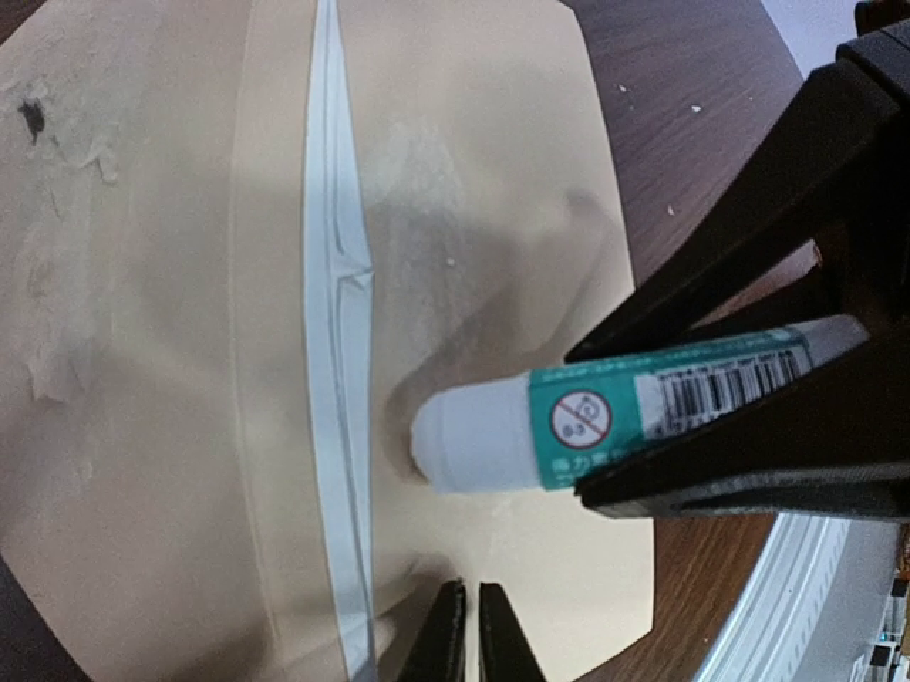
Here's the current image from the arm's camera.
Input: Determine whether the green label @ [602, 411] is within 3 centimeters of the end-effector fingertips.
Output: No
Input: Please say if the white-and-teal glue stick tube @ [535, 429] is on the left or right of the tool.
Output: Right.
